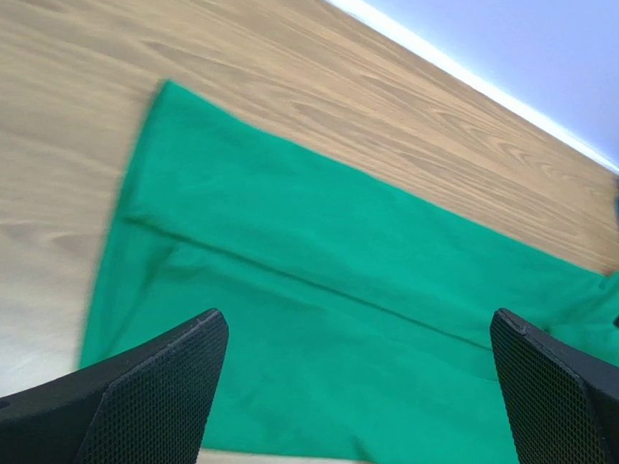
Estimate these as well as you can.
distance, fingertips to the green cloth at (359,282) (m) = 0.24
